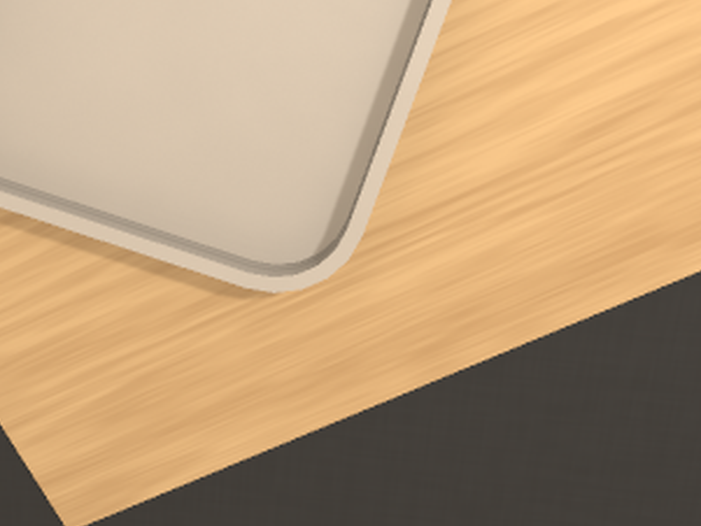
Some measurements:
Question: I want to know how far the surface at (525, 292) is from the camera. [millimeters]
Answer: 315mm.

Question: The surface at (73, 124) and the surface at (525, 292): distance, in millimeters?
Answer: 122mm.

Question: Is the surface at (315, 1) more than 100mm from where the picture was taken?
Answer: Yes.

Question: If I'm looking through this camera, how far away is the surface at (252, 133), in millimeters?
Answer: 297mm.

Question: Length of the straight line joining the surface at (252, 133) and the surface at (315, 1), in millimeters?
Answer: 36mm.

Question: Tell me the distance from the camera to the surface at (73, 124). [millimeters]
Answer: 297mm.

